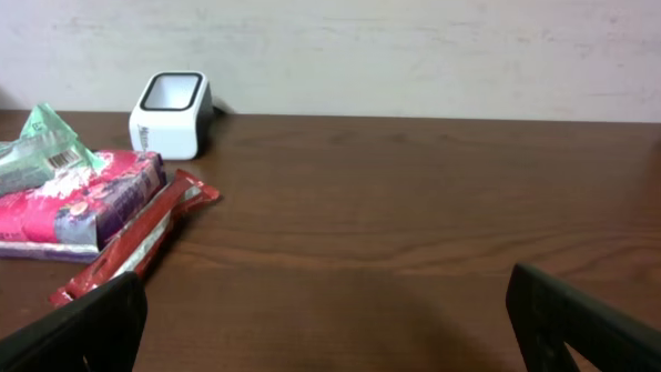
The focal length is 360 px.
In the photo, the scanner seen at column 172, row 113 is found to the left of the gripper.
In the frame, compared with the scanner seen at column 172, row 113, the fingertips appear lower.
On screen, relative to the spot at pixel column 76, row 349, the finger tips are higher.
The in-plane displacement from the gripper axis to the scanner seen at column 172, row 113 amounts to 18.8 cm to the left and 5.2 cm down.
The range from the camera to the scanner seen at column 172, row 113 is 45.3 cm.
